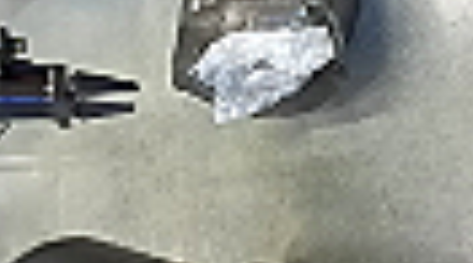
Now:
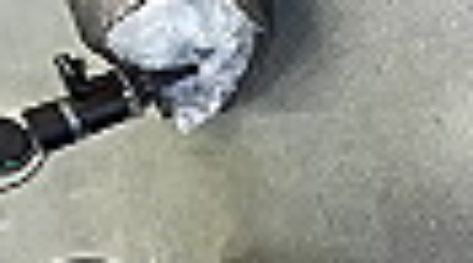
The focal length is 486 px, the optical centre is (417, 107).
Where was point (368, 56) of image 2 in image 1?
[433, 68]
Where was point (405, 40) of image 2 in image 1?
[466, 54]
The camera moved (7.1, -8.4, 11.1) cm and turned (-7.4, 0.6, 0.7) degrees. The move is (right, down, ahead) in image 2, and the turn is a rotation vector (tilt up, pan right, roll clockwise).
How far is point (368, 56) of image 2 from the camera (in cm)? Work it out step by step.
Same point in image 1: (433, 68)
Lens distortion: small
Corrected for the turn = (433, 68) rotated by (7.4, -0.6, -0.7) degrees = (427, 4)
Disparity in x = 427 − 368 = 59 px
Pixels from centre = 427 − 417 = 10 px
Depth = (focal length × move right − pixels from centre × move ahead) / disparity = (486 × 7.1 − 10 × 11.1) / 59 = (3450.6 − 111) / 59 = 3339.6 / 59 = 56.6 cm
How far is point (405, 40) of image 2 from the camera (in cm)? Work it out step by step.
Same point in image 1: (466, 54)
Lens distortion: small
Corrected for the turn = (466, 54) rotated by (7.4, -0.6, -0.7) degrees = (461, -11)
Disparity in x = 461 − 405 = 56 px
Pixels from centre = 461 − 417 = 44 px
Depth = (focal length × move right − pixels from centre × move ahead) / disparity = (486 × 7.1 − 44 × 11.1) / 56 = (3450.6 − 488.4) / 56 = 2962.2 / 56 = 52.9 cm
